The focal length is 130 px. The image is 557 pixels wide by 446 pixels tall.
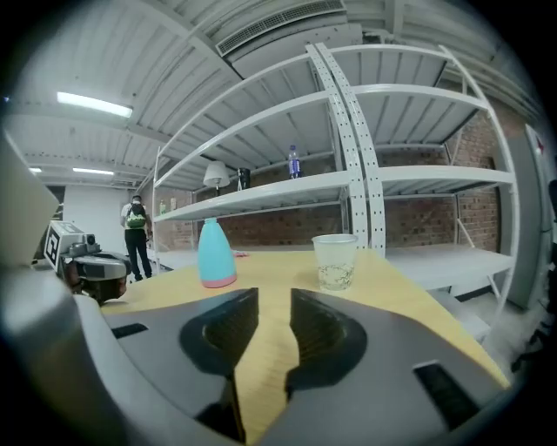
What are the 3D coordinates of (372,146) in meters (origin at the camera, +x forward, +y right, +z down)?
(0.380, 0.361, -0.289)

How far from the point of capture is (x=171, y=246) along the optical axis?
224.7cm

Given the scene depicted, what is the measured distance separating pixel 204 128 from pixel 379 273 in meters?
1.601

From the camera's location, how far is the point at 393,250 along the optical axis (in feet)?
2.444

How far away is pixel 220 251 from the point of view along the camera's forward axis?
0.254m

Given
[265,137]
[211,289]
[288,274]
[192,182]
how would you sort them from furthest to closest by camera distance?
1. [192,182]
2. [265,137]
3. [288,274]
4. [211,289]

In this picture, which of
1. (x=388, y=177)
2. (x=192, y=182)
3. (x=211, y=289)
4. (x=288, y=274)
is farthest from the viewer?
(x=192, y=182)

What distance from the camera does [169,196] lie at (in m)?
2.189

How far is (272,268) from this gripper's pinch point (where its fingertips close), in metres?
0.246

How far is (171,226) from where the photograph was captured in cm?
222.9

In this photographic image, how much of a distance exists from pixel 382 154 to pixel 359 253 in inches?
40.80

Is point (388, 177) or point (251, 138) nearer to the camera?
point (388, 177)

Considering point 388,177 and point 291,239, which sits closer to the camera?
point 388,177

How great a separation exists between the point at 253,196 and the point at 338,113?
517 millimetres

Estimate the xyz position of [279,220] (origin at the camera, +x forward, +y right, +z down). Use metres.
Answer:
(1.260, 0.040, -0.037)

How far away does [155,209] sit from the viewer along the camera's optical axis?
4.123 ft

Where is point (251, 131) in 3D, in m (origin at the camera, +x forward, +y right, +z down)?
(0.723, -0.149, -0.586)

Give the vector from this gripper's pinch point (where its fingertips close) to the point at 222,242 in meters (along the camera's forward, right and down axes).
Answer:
(0.156, -0.104, -0.016)

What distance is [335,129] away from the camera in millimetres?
692

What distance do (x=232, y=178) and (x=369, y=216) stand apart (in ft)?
4.673

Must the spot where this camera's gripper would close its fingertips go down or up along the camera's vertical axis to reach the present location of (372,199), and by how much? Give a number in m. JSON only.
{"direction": "up", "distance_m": 0.140}

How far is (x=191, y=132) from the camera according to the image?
1.027m

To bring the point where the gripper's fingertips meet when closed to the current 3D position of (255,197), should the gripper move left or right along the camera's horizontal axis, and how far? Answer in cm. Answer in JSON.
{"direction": "left", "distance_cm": 8.6}

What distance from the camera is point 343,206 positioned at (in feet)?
3.057

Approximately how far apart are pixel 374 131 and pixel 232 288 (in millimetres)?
1165

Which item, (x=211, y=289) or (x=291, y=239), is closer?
(x=211, y=289)

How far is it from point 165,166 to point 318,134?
3434 millimetres
